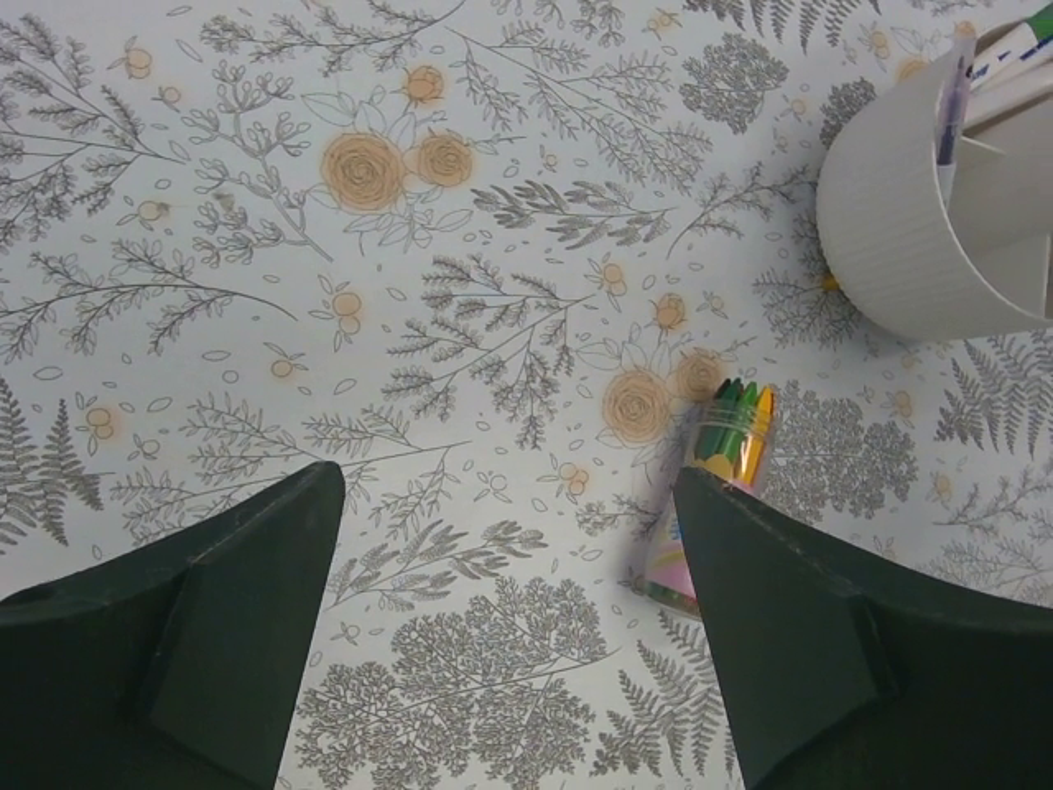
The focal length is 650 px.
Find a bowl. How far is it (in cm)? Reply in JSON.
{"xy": [920, 231], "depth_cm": 29.7}
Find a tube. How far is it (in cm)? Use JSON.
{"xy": [724, 440], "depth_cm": 31.8}
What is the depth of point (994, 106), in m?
0.308
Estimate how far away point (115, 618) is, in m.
0.067
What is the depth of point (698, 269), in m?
0.358
